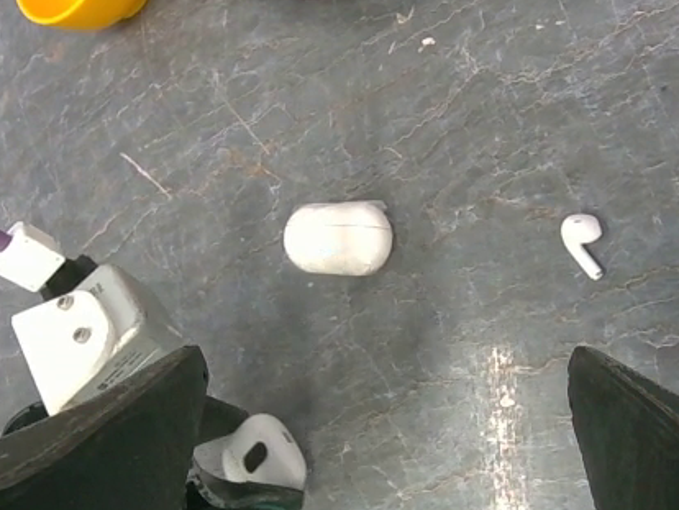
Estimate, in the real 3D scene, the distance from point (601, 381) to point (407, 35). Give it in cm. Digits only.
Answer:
29.3
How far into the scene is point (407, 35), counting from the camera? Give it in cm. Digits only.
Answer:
37.2
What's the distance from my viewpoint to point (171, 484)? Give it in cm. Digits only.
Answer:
12.8
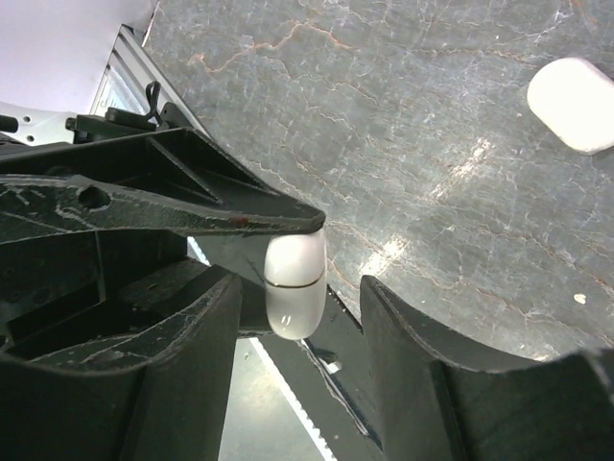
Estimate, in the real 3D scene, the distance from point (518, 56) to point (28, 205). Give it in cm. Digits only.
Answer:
31.4
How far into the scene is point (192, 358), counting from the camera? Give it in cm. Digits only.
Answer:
8.0
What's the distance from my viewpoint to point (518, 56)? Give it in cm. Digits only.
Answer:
27.3
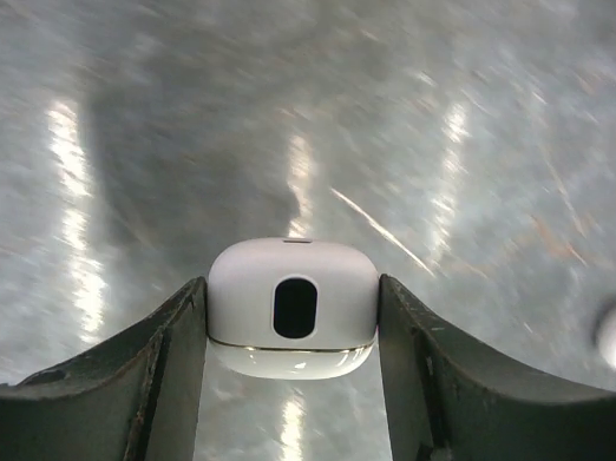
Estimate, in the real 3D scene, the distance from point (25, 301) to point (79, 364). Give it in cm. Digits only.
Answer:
10.3
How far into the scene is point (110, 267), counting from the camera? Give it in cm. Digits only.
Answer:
16.8
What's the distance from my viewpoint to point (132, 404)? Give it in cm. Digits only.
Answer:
7.5
